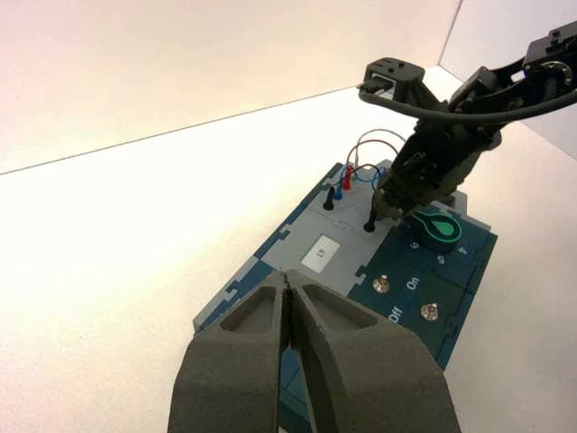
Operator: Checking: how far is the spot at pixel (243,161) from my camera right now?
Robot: That's 59.0 cm.
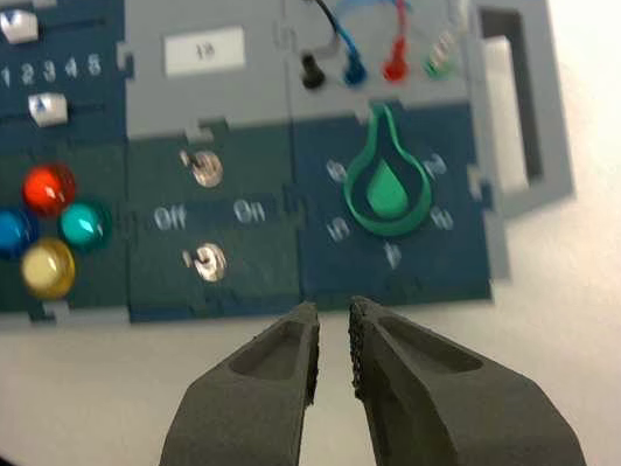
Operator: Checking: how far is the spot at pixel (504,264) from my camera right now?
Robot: That's 25.8 cm.
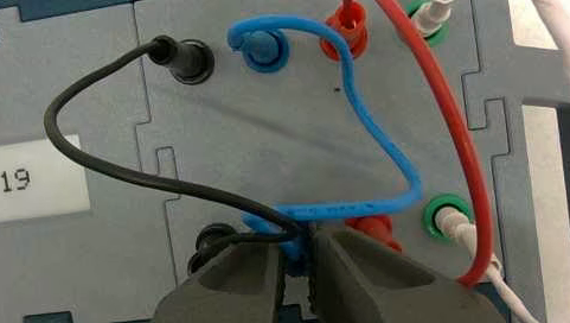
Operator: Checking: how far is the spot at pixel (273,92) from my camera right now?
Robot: That's 15.2 cm.
